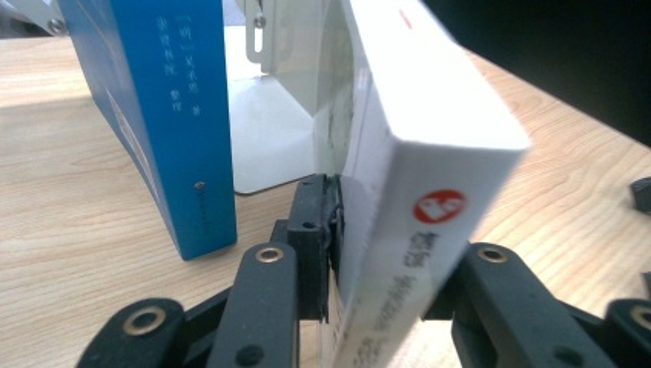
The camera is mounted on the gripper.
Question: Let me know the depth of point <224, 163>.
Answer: About 5.3 in

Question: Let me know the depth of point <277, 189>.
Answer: About 8.0 in

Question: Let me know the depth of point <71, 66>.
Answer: About 10.5 in

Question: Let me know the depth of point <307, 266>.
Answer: About 3.0 in

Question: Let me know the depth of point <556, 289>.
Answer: About 7.2 in

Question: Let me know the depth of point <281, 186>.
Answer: About 8.1 in

